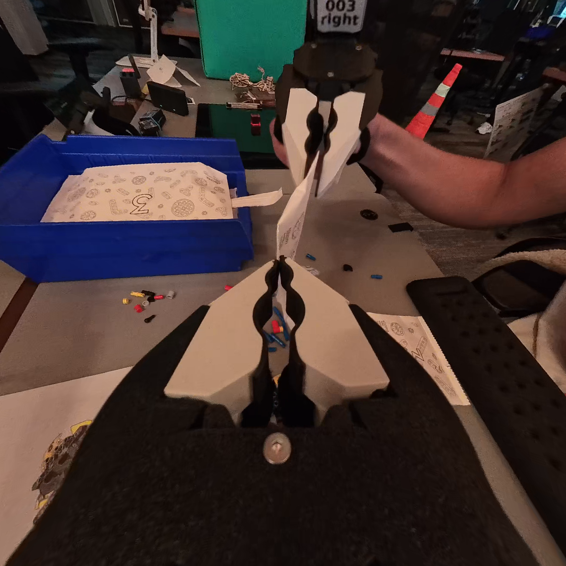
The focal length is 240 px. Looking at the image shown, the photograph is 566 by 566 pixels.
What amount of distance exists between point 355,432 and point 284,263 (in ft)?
0.281

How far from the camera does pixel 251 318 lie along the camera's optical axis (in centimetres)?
8.9

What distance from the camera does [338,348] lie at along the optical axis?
0.077 metres

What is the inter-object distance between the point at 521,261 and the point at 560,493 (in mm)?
385

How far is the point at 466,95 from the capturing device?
3.615m

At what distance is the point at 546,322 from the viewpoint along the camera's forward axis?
0.377 meters

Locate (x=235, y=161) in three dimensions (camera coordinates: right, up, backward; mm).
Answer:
(-82, 211, -412)

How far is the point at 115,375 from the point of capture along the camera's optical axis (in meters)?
0.247

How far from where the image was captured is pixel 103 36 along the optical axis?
434.3cm

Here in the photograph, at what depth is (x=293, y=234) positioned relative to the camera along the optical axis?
15.7 centimetres

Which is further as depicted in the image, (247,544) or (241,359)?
(241,359)

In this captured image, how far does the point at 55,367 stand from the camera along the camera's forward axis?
249 millimetres

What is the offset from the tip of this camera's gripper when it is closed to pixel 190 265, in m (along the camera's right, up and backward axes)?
(-0.125, 0.010, -0.169)

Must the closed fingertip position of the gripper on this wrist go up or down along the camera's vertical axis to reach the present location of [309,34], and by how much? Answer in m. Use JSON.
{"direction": "up", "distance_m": 1.065}

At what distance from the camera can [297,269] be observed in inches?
4.69

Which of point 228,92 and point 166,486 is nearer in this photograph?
point 166,486

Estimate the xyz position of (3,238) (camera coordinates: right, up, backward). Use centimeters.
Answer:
(-28.3, 4.5, -24.1)

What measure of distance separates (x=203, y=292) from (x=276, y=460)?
0.962 feet

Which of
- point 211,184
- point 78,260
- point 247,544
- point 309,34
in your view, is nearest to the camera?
point 247,544

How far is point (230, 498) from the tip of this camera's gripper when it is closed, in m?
0.122

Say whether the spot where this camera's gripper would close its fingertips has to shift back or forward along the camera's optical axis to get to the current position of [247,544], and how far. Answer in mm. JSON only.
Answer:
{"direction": "back", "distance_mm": 114}

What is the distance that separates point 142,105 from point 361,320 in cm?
97.7

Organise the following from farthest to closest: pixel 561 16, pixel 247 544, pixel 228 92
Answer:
pixel 561 16 → pixel 228 92 → pixel 247 544

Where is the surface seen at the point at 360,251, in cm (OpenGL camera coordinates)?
(13.1, 5.3, -40.2)

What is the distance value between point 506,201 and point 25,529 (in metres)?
0.606

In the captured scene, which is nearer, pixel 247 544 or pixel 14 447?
pixel 247 544

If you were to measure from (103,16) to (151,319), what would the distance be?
747.0cm
